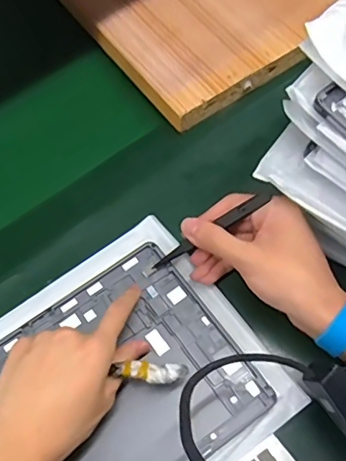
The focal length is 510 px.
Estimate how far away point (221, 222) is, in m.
0.41
